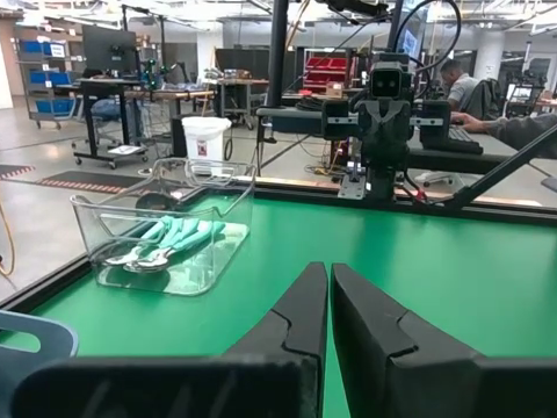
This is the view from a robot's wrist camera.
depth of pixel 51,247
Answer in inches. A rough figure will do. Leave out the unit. 99
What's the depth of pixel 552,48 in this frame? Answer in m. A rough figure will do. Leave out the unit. 4.44
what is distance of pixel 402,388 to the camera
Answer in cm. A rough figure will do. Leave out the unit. 5
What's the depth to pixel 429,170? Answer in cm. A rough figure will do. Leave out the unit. 105
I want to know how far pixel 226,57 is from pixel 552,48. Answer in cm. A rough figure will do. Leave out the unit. 419
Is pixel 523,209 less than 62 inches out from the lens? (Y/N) Y.
